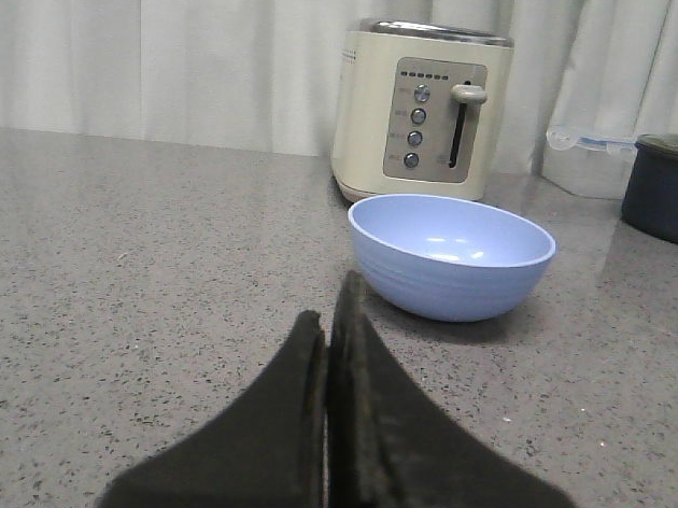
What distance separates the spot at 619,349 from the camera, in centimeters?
33.5 centimeters
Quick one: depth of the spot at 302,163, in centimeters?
72.5 centimeters
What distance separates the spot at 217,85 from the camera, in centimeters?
72.5 centimeters
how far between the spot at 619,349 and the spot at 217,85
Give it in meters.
0.596 meters
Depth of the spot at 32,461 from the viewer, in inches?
8.3 inches
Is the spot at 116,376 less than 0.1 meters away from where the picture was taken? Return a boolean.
False
